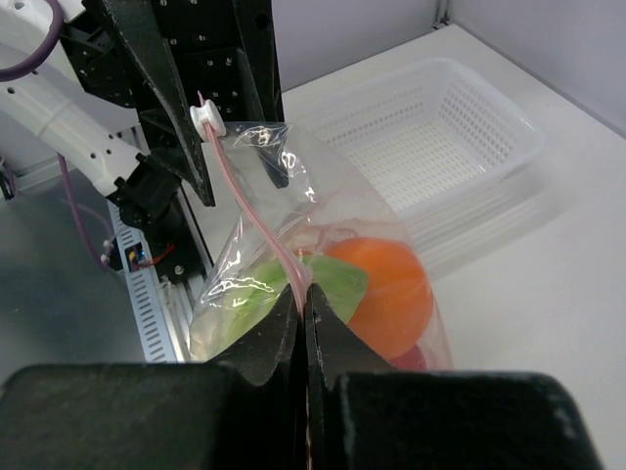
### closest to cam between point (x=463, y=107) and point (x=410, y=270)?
Point (x=410, y=270).

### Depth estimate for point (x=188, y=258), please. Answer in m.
0.592 m.

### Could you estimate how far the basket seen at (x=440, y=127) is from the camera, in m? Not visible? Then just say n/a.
0.684 m.

